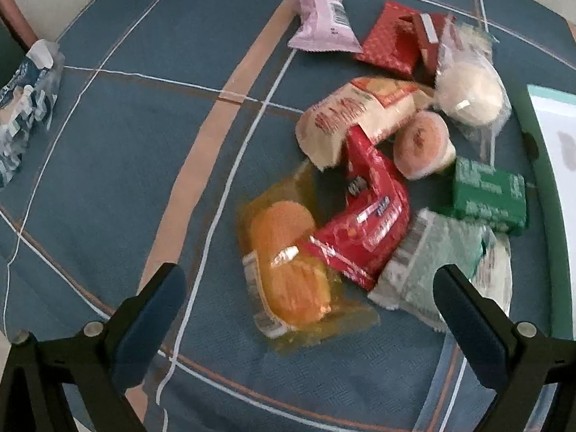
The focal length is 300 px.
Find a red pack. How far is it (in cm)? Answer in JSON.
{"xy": [366, 222], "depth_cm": 14.7}
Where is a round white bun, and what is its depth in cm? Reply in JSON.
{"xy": [469, 91], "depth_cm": 17.6}
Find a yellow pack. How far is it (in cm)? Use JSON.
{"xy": [291, 275], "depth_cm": 13.7}
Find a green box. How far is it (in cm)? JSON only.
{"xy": [492, 196], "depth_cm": 17.0}
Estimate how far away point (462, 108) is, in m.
0.183
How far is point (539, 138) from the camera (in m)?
0.192
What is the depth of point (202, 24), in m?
0.288
